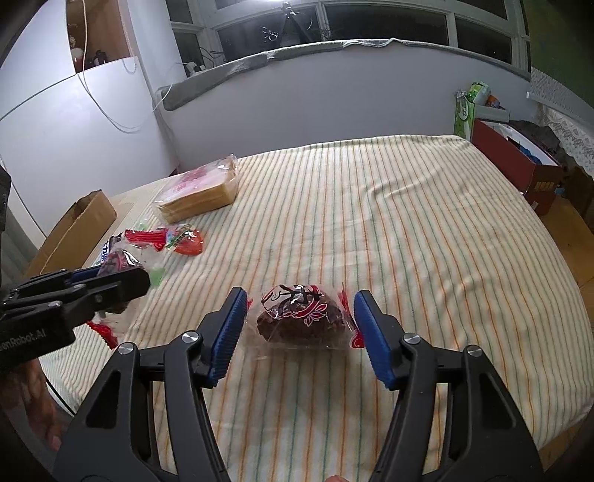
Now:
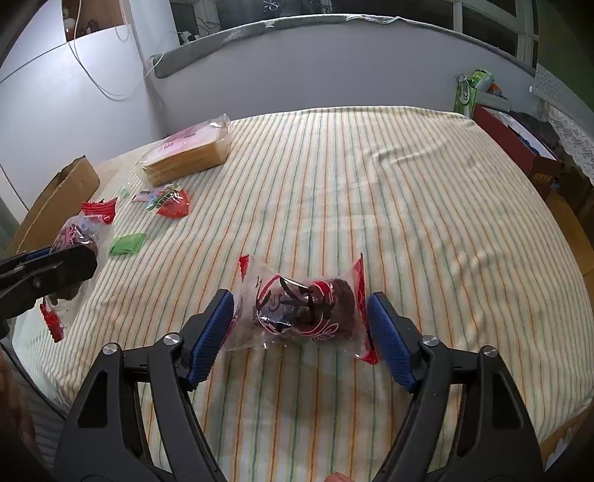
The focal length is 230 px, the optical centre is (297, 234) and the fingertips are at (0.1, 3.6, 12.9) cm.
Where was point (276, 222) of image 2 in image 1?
[280, 260]
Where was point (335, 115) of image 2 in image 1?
[334, 150]
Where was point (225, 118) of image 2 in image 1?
[232, 158]
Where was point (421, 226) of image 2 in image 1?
[410, 259]
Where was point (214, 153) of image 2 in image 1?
[223, 194]
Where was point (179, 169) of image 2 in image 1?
[192, 209]
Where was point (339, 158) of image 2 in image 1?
[337, 196]
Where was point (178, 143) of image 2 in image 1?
[190, 184]
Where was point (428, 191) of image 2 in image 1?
[419, 222]
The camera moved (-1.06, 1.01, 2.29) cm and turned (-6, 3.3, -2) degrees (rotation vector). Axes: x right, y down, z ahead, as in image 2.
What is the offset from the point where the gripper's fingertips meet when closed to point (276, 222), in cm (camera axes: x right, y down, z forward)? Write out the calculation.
Match in image 1: (280, 260)
Lens distortion: small
Without the rotation = (280, 260) rotated by (6, -3.3, 2) degrees = (266, 235)
Shift in y = 235 - 222 = 13 px
Pixels from centre = 235 - 234 = 1 px
Depth = (focal length * move down - pixels from centre * move ahead) / shift = (230 * 1.01 - 1 * 2.29) / 13 = (232.3 - 2.29) / 13 = 230.01 / 13 = 17.7 cm
Right of the camera = (x - centre x) * depth / focal length = (276 - 297) * 17.7 / 230 = -1.6 cm
Down from the camera = (y - centre y) * depth / focal length = (222 - 234) * 17.7 / 230 = -0.9 cm
Offset = (right, down, depth) - fingertips = (-1.6, -0.9, 17.7) - (0.1, 3.6, 12.9) = (-1.7, -4.5, 4.8) cm
Between the fingers? no
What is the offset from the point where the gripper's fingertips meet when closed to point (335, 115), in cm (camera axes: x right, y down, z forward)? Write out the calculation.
Match in image 1: (334, 150)
Lens distortion: too large to triangulate
Depth by eye ≈ 28.1 cm
Right of the camera ≈ 5.2 cm
Down from the camera ≈ -16.2 cm
Offset = (right, down, depth) - fingertips = (5.2, -16.2, 28.1) - (0.1, 3.6, 12.9) = (5.1, -19.8, 15.2) cm
Between the fingers? no
